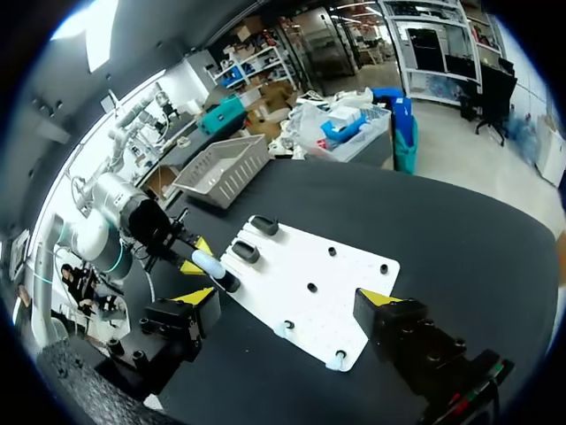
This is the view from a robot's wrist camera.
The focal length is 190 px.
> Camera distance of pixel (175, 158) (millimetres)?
1394 mm
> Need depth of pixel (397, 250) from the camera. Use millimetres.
234 mm
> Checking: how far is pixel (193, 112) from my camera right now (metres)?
3.434 m
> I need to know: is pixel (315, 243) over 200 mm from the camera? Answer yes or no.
yes
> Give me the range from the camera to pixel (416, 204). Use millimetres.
261 mm
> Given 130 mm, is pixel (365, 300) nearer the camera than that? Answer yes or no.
yes
